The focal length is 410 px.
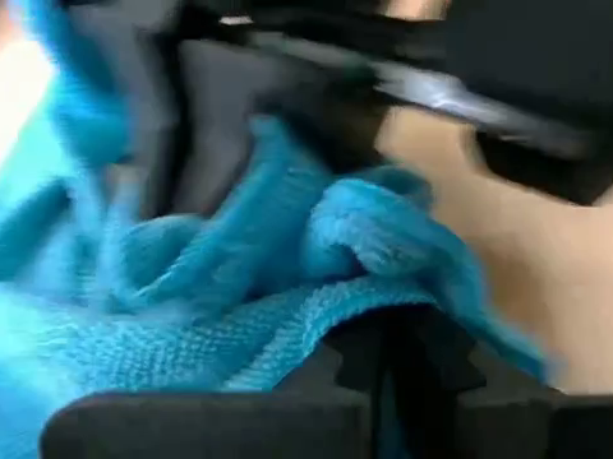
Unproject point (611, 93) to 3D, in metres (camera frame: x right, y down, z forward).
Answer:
(0.051, -0.023, 0.064)

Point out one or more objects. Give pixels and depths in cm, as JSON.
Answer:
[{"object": "cloth", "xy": [192, 333], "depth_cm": 11.2}]

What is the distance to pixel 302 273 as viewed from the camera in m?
0.119

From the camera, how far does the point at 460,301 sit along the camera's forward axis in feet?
0.326

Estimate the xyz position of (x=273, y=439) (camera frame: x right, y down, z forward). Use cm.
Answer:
(-0.3, 1.8, 3.6)

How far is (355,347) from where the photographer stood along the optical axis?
71 mm

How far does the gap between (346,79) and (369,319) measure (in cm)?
5.3

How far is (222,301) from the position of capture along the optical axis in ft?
0.381

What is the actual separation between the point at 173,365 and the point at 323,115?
74mm

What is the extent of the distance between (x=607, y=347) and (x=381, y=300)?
6.1 cm

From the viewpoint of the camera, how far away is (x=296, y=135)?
4.41 inches

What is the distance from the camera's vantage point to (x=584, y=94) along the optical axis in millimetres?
66

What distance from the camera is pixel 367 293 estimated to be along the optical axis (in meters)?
0.099

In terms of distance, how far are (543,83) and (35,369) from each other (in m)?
0.150

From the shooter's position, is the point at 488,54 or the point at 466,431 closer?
the point at 466,431

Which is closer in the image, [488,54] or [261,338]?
[488,54]

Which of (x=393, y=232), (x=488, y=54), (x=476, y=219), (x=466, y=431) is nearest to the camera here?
(x=466, y=431)

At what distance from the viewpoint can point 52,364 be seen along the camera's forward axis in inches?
4.96
